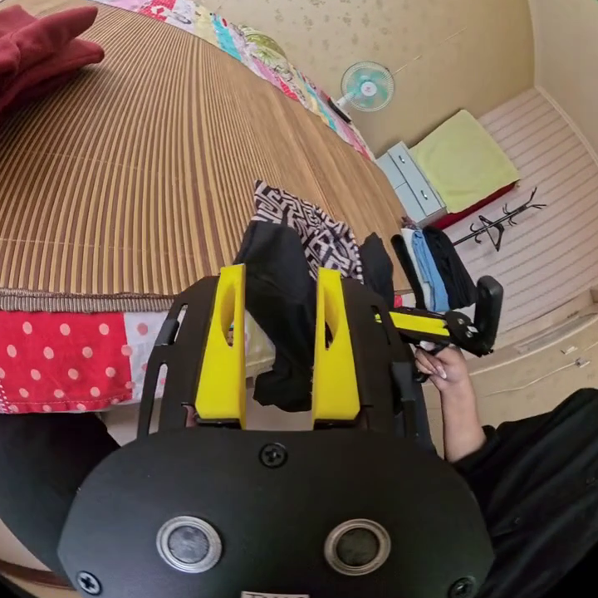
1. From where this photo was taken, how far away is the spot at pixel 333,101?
1559mm
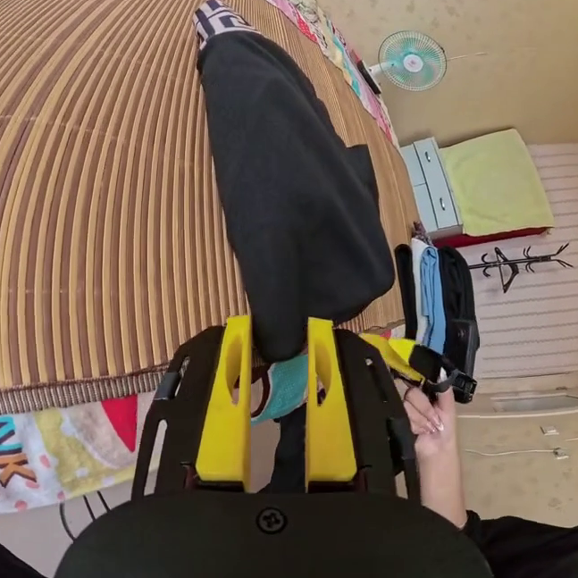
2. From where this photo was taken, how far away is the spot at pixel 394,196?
949mm
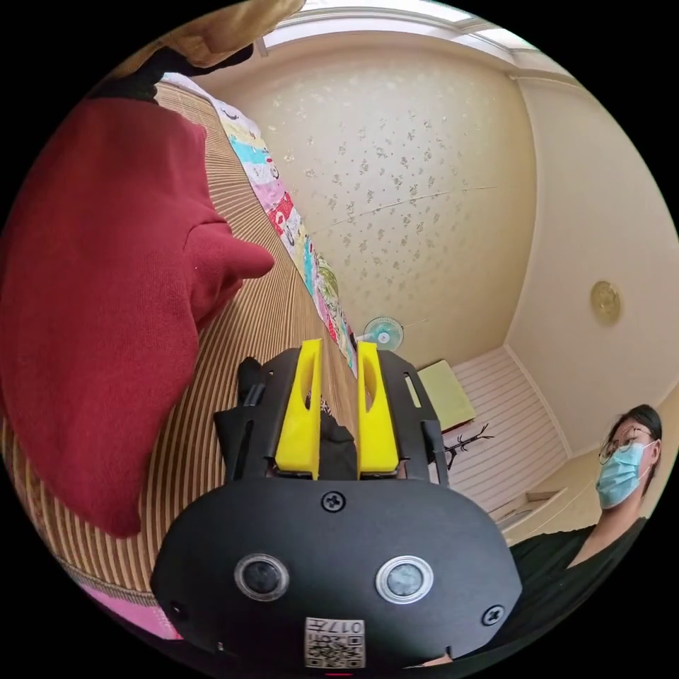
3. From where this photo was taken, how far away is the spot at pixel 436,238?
1787mm
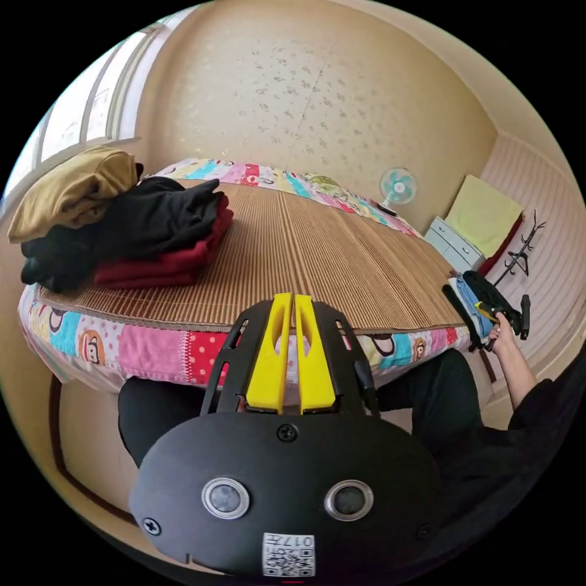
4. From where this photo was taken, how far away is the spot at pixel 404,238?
1158mm
